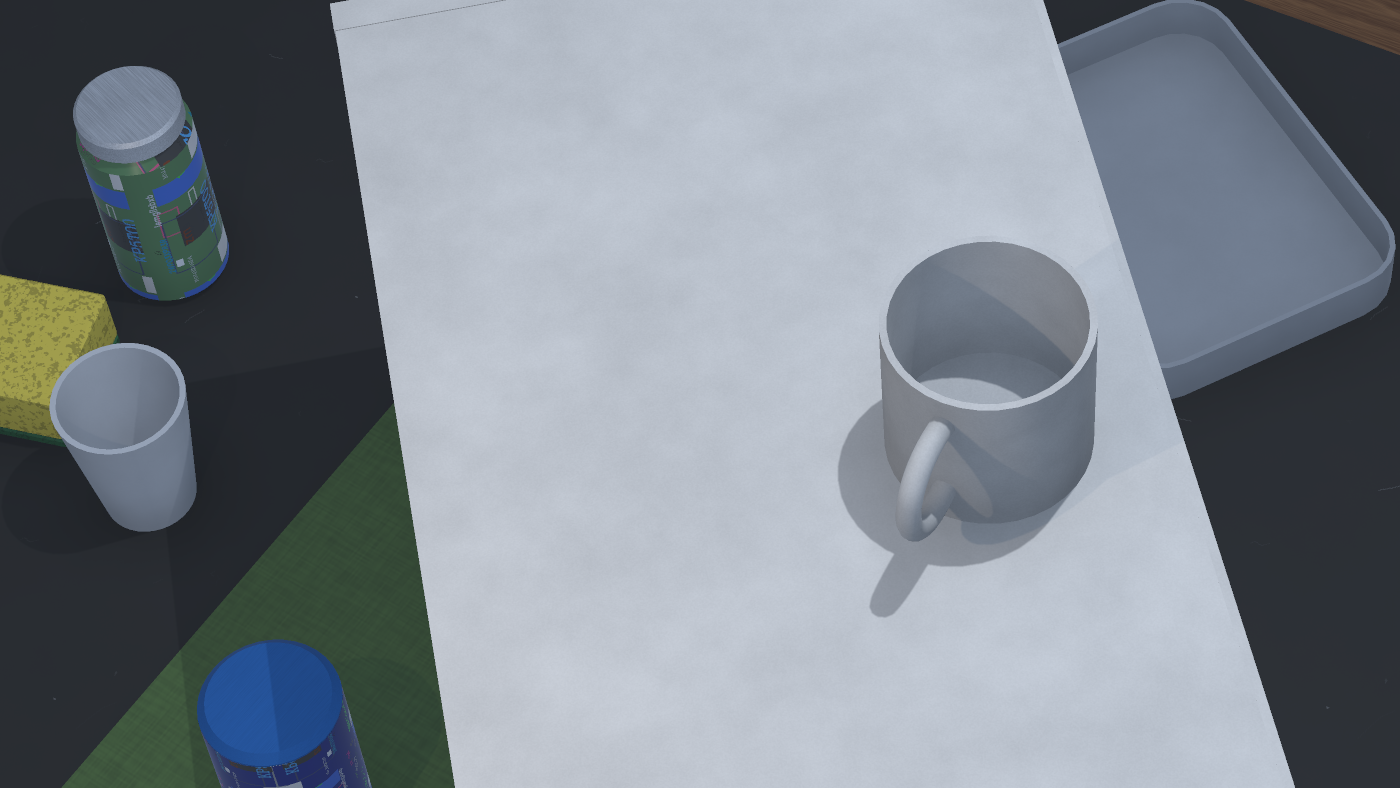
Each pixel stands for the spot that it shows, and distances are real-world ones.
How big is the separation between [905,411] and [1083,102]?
59.3 cm

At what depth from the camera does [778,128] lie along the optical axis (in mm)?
1526

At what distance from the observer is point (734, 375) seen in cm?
145.1

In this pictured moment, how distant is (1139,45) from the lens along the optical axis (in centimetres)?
194.1

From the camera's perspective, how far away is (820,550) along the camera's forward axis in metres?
1.398

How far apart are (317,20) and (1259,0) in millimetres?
1259

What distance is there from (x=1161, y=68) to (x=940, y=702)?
667 mm

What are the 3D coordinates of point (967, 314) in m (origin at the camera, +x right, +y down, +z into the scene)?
(0.107, -0.032, 1.421)

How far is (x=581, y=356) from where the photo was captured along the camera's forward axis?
4.796 feet

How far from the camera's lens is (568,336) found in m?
1.468

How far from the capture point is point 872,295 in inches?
57.85

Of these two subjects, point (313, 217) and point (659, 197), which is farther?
point (313, 217)

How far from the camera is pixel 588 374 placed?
1456 mm

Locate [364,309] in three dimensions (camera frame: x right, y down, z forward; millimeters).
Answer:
(-177, -45, 1876)

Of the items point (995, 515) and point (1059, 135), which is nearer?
point (995, 515)

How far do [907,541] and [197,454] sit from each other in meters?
0.550

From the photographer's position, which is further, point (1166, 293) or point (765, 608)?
point (1166, 293)
